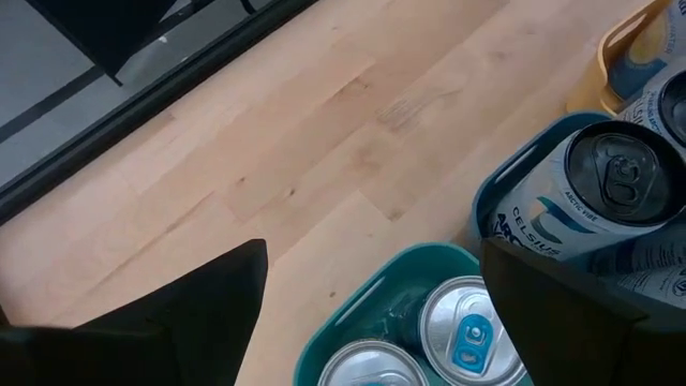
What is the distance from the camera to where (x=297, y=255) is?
311 millimetres

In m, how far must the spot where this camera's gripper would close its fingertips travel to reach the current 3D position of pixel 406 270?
0.151

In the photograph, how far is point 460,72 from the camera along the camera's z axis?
1.210ft

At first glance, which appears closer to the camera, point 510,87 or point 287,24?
point 510,87

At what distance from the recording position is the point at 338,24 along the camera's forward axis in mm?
398

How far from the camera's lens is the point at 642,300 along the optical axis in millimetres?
66

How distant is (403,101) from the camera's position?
1.182ft

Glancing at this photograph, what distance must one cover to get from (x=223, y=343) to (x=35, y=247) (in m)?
0.360

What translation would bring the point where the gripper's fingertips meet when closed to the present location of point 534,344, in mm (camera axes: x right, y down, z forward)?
(35, 16, -28)

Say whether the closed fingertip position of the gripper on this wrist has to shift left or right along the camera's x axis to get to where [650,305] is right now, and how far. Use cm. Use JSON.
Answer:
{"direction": "right", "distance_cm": 4.6}

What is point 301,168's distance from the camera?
340 millimetres

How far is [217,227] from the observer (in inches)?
12.72

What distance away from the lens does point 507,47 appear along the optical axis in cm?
37.7

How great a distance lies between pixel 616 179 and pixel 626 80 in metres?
0.231

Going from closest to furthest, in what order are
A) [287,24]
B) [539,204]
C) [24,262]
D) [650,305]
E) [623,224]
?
[650,305] < [623,224] < [539,204] < [24,262] < [287,24]

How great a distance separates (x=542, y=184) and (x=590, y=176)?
22 millimetres

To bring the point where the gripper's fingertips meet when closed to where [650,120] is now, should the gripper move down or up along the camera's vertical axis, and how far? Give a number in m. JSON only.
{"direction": "up", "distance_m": 0.057}

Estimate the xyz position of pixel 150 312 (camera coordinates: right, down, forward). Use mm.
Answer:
(-35, 21, 62)

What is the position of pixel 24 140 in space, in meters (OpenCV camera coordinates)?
(-1.261, -0.217, 1.347)

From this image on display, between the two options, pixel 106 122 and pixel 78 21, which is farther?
pixel 78 21

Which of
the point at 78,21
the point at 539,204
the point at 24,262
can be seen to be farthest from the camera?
the point at 78,21

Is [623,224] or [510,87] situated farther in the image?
[510,87]

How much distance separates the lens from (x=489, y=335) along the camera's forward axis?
15.9 centimetres

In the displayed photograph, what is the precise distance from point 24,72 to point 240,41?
1685 millimetres

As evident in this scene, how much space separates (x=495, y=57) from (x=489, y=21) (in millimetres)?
50

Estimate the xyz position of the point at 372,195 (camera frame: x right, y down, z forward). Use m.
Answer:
(0.025, -0.001, 0.327)
